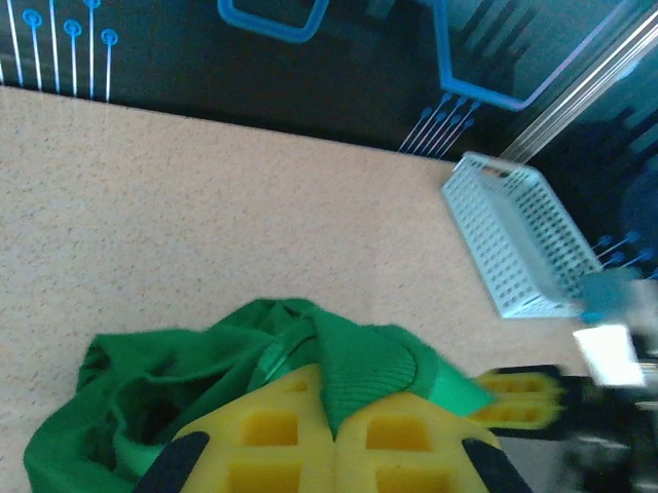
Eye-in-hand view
Input: Camera distance of point (16, 363), in cm? Tell me briefly.
Output: Around 32.2 centimeters.
Input: Camera distance of point (411, 258), in cm? Tell me briefly.
Output: Around 60.4 centimeters.
Input: Camera distance of point (428, 379), in cm? Tell me briefly.
Output: Around 8.0 centimeters.
Input: Camera distance of point (593, 333), in cm? Tell me briefly.
Output: Around 16.3 centimeters.
Input: Camera distance of point (135, 249), in cm? Tell me briefly.
Output: Around 42.2 centimeters.
Input: Camera distance of point (250, 283), in cm? Tell me briefly.
Output: Around 45.8 centimeters.
Input: How far back from the lens is point (98, 293), in cm? Tell me briefly.
Output: It's about 38.0 centimeters away.
Input: Please give distance of point (593, 333) from point (250, 283). I need it in cm. Tell me briefly.
Output: roughly 35.6 centimeters
